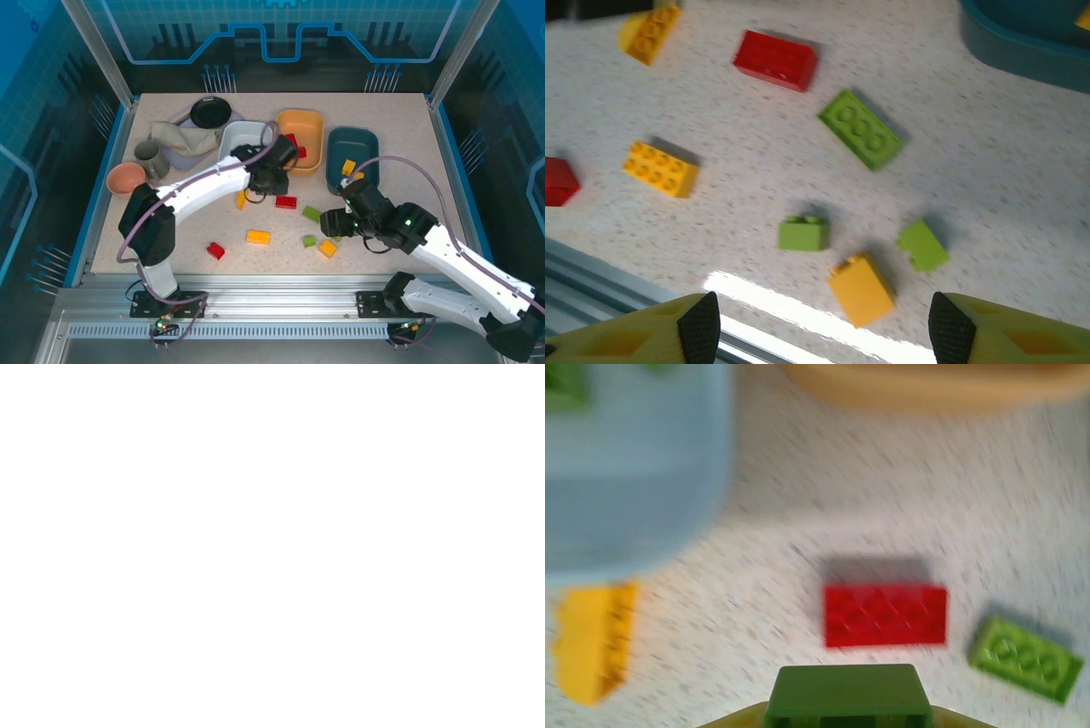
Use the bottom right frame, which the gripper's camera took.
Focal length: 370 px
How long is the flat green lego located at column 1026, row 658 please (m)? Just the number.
0.065
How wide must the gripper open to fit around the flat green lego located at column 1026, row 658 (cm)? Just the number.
3.2
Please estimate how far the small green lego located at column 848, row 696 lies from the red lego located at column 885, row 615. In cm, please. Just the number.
10.7
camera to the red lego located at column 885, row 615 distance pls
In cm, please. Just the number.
18.5
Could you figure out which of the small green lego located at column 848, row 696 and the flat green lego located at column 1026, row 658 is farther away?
flat green lego
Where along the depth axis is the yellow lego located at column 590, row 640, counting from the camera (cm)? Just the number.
16.1
